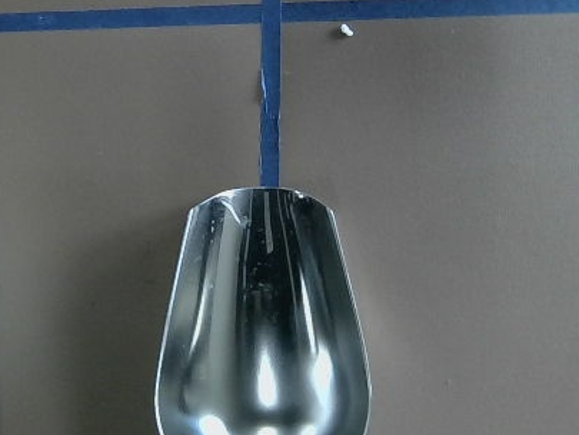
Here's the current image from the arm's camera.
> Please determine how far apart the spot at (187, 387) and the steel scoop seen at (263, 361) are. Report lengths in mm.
38 millimeters
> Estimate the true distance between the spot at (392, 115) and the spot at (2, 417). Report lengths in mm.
260 millimeters
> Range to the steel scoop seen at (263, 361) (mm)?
314 millimeters
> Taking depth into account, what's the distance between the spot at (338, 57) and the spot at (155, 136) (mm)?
102 millimeters
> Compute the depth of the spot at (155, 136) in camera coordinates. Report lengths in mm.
341 millimeters
